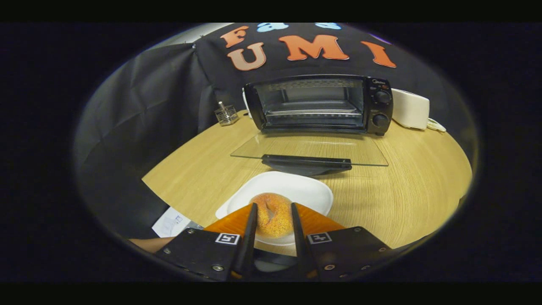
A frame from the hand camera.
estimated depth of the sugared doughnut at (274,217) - 12 cm
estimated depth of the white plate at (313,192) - 19 cm
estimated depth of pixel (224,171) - 30 cm
